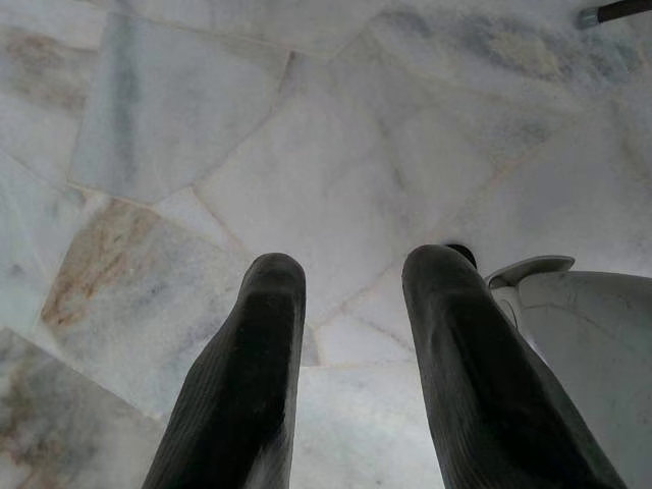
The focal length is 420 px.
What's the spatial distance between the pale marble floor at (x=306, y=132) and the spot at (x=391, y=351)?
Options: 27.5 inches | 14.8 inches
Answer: 14.8 inches
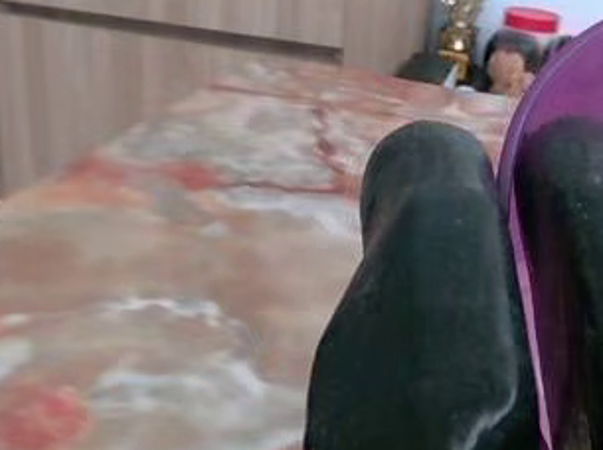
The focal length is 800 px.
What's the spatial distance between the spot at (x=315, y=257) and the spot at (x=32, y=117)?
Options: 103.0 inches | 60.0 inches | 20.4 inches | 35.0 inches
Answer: 35.0 inches
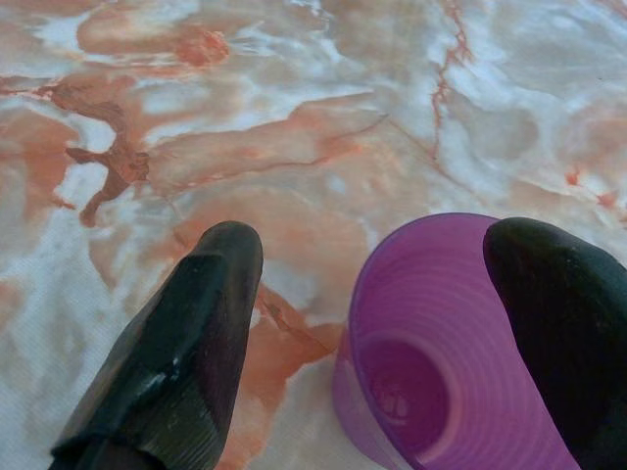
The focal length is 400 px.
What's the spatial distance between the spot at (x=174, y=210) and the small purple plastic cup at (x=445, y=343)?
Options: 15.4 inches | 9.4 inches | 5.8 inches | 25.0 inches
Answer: 5.8 inches
